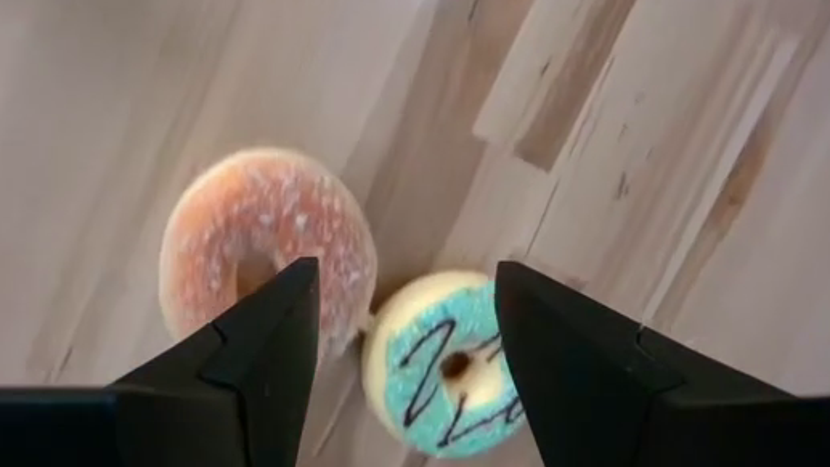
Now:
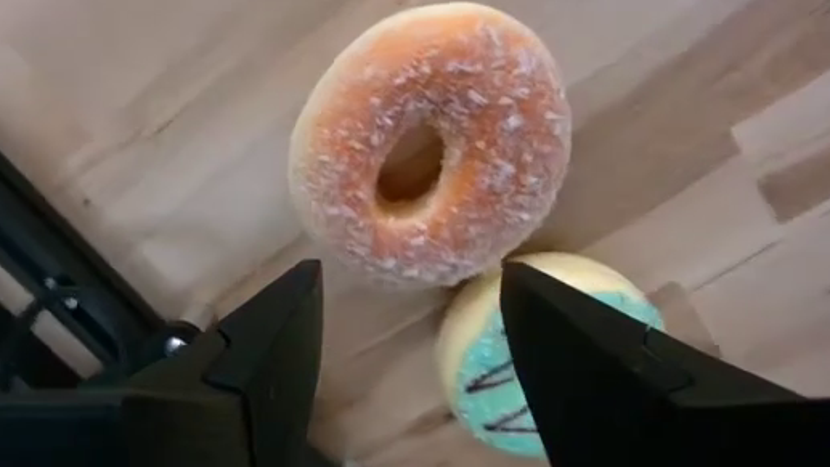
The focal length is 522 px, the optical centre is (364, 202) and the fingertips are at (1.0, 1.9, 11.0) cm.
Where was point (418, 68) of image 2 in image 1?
[215, 221]
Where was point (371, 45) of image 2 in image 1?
[178, 222]
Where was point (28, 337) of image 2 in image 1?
out of view
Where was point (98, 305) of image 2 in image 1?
out of view
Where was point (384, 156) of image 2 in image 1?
[233, 291]
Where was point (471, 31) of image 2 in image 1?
[237, 177]
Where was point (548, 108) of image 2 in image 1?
[321, 196]
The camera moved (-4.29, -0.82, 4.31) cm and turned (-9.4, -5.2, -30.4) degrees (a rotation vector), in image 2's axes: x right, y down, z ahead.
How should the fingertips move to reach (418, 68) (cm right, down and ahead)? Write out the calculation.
Same point in image 1: (215, 221)
Lens distortion: small
Corrected for the turn = (215, 221) rotated by (9.4, 5.2, 30.4) degrees = (294, 73)
Disparity in x = 294 - 418 = -124 px
Pixels from centre = 294 - 364 = -70 px
Depth = (focal length × move right - pixels from centre × move ahead) / disparity = (522 × (-4.29) - (-70) × 4.31) / (-124) = (-2239.38 - (-301.7)) / (-124) = -1937.68 / (-124) = 15.6 cm
Right of the camera = (x - centre x) × depth / focal length = (418 - 364) × 15.6 / 522 = 1.6 cm
Down from the camera = (y - centre y) × depth / focal length = (68 - 202) × 15.6 / 522 = -4.0 cm
Offset = (right, down, depth) - fingertips = (1.6, -4.0, 15.6) - (1.0, 1.9, 11.0) = (0.6, -5.9, 4.6) cm
Between the fingers? no
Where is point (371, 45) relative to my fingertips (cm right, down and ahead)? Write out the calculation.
Same point in image 1: (178, 222)
Lens distortion: small
Corrected for the turn = (178, 222) rotated by (9.4, 5.2, 30.4) degrees = (262, 56)
Disparity in x = 262 - 371 = -109 px
Pixels from centre = 262 - 364 = -102 px
Depth = (focal length × move right - pixels from centre × move ahead) / disparity = (522 × (-4.29) - (-102) × 4.31) / (-109) = (-2239.38 - (-439.62)) / (-109) = -1799.76 / (-109) = 16.5 cm
Right of the camera = (x - centre x) × depth / focal length = (371 - 364) × 16.5 / 522 = 0.2 cm
Down from the camera = (y - centre y) × depth / focal length = (45 - 202) × 16.5 / 522 = -5.0 cm
Offset = (right, down, depth) - fingertips = (0.2, -5.0, 16.5) - (1.0, 1.9, 11.0) = (-0.8, -6.9, 5.5) cm
Between the fingers? no
